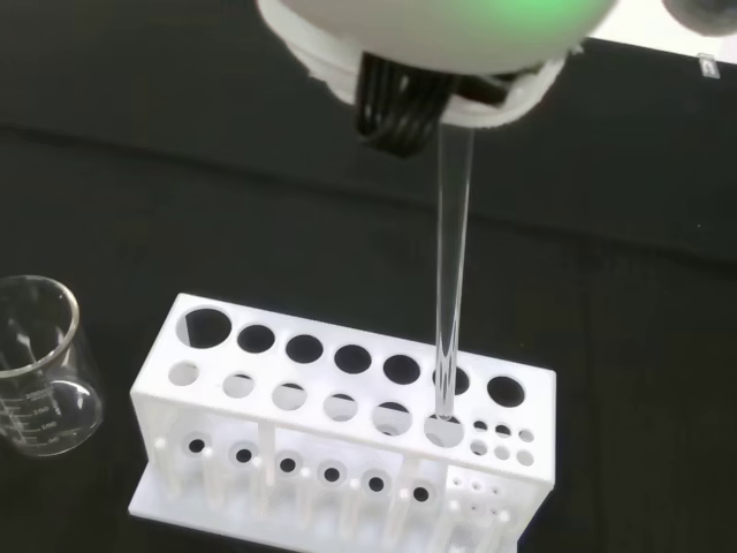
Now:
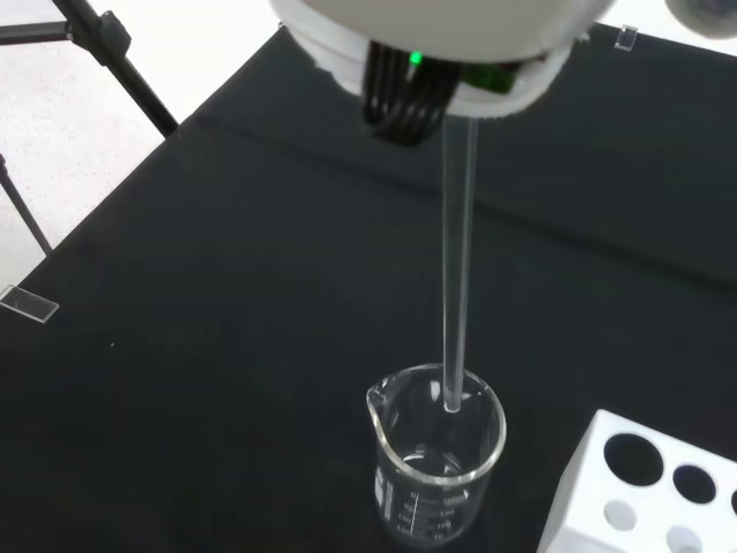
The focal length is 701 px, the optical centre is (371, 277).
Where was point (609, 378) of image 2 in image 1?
[243, 282]
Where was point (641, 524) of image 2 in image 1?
[202, 377]
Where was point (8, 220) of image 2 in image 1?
out of view
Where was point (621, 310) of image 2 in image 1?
[259, 224]
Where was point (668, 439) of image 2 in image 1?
[239, 307]
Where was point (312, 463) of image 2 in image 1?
out of view
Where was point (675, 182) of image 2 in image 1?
[317, 112]
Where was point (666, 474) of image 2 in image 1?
[232, 334]
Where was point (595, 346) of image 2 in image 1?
[233, 257]
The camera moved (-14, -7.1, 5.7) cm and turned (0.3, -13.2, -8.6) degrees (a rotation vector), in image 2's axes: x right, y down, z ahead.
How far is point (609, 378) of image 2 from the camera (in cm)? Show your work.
In image 1: (243, 282)
Lens distortion: small
Without the rotation = (243, 282) rotated by (-0.3, 13.2, 8.6) degrees = (406, 279)
Parallax in x = 406 - 609 = -203 px
Pixels from centre = 406 - 371 = 35 px
Depth = (focal length · move right - pixels from centre · move ahead) / parallax = (701 · (-14) - 35 · 5.7) / (-203) = (-9814 - 199.5) / (-203) = -10013.5 / (-203) = 49.3 cm
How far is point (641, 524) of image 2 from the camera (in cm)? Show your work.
In image 1: (202, 377)
Lens distortion: small
Without the rotation = (202, 377) rotated by (-0.3, 13.2, 8.6) degrees = (353, 364)
Parallax in x = 353 - 641 = -288 px
Pixels from centre = 353 - 371 = -18 px
Depth = (focal length · move right - pixels from centre · move ahead) / parallax = (701 · (-14) - (-18) · 5.7) / (-288) = (-9814 - (-102.6)) / (-288) = -9711.4 / (-288) = 33.7 cm
